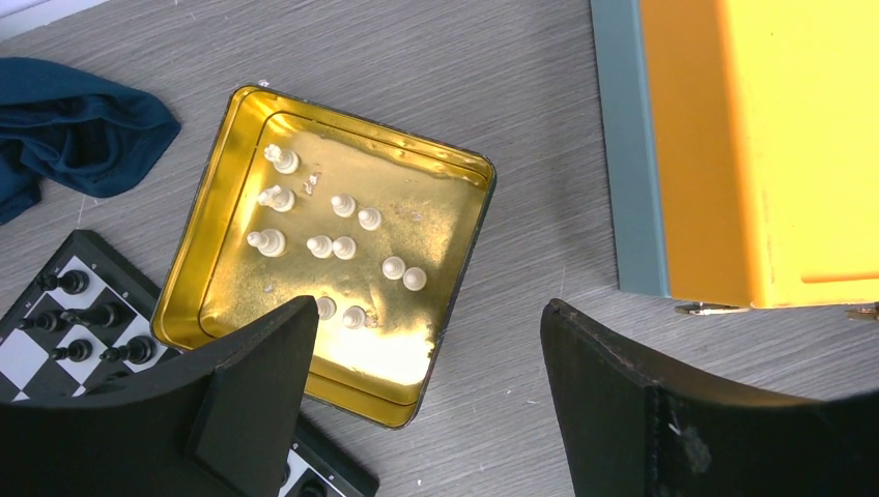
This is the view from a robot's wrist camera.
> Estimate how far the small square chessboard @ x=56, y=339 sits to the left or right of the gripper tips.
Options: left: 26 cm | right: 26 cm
left: 26 cm
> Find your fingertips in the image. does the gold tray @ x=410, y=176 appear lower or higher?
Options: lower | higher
higher
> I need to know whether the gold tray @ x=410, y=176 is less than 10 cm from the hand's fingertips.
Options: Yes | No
No
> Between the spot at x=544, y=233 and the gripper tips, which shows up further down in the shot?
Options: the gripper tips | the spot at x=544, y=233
the gripper tips
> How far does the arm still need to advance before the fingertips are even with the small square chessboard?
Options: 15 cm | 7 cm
7 cm
